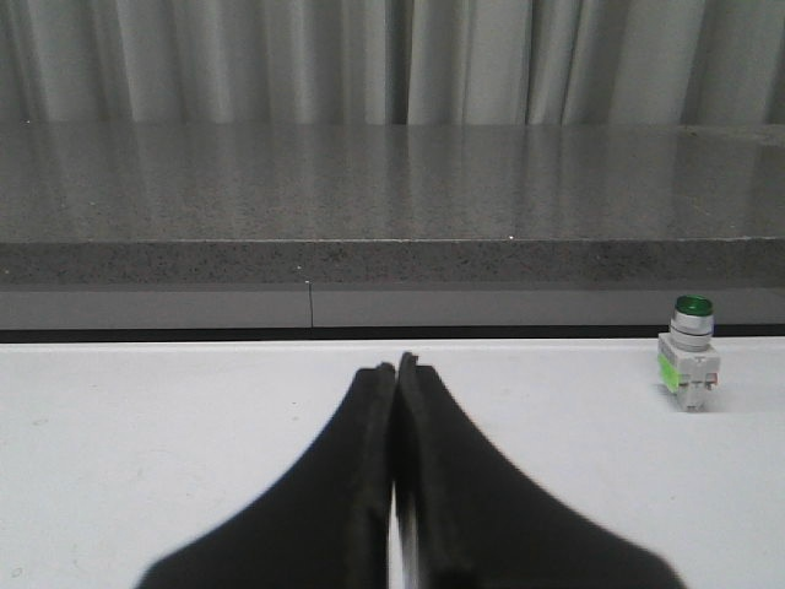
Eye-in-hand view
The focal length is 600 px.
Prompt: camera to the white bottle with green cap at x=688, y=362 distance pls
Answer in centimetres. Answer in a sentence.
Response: The white bottle with green cap at x=688, y=362 lies at roughly 42.8 cm from the camera.

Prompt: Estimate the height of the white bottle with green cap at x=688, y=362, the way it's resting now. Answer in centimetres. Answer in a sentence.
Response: The white bottle with green cap at x=688, y=362 stands 8.1 cm high.

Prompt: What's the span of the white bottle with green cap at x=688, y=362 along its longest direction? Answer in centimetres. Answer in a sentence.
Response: In real life, the white bottle with green cap at x=688, y=362 is about 8.5 cm long.

